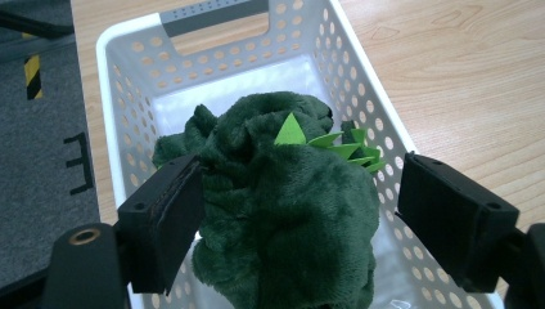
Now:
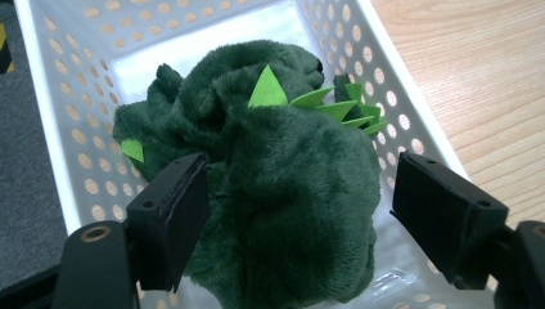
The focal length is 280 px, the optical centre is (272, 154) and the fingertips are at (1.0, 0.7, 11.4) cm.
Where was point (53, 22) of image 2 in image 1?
[118, 68]
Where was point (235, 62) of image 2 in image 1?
[264, 108]
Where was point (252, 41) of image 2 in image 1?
[277, 92]
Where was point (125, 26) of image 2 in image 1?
[169, 71]
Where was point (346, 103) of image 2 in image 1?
[352, 145]
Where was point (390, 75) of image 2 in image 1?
[387, 124]
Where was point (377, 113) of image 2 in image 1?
[377, 155]
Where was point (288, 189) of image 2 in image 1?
[305, 210]
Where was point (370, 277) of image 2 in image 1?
[370, 300]
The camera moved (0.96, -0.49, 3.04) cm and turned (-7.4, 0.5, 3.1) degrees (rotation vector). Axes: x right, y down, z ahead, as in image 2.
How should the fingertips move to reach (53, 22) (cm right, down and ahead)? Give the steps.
Same point in image 1: (118, 68)
Lens distortion: small
Corrected for the turn = (118, 68) rotated by (7.4, -0.5, -3.1) degrees = (102, 35)
Parallax in x = 102 − 53 = 49 px
Pixels from centre = 102 − 272 = -170 px
Depth = (focal length × move right − pixels from centre × move ahead) ÷ parallax = (280 × 0.96 − (-170) × 3.04) ÷ 49 = (268.8 − (-516.8)) ÷ 49 = 785.6 ÷ 49 = 16.0 cm
Right of the camera ≈ -12.7 cm
Down from the camera ≈ -7.6 cm
Offset = (right, down, depth) − fingertips = (-12.7, -7.6, 16.0) − (1.0, 0.7, 11.4) = (-13.7, -8.3, 4.6) cm
Is that point where the fingertips would close? no
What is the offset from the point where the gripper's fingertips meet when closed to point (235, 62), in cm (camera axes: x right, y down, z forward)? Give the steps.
Same point in image 1: (264, 108)
Lens distortion: small
Corrected for the turn = (264, 108) rotated by (7.4, -0.5, -3.1) degrees = (258, 70)
Parallax in x = 258 − 235 = 23 px
Pixels from centre = 258 − 272 = -14 px
Depth = (focal length × move right − pixels from centre × move ahead) ÷ parallax = (280 × 0.96 − (-14) × 3.04) ÷ 23 = (268.8 − (-42.56)) ÷ 23 = 311.36 ÷ 23 = 13.5 cm
Right of the camera = (x − centre x) × depth ÷ focal length = (235 − 272) × 13.5 ÷ 280 = -1.8 cm
Down from the camera = (y − centre y) × depth ÷ focal length = (62 − 154) × 13.5 ÷ 280 = -4.4 cm
Offset = (right, down, depth) − fingertips = (-1.8, -4.4, 13.5) − (1.0, 0.7, 11.4) = (-2.8, -5.1, 2.1) cm
Is that point where the fingertips would close? no
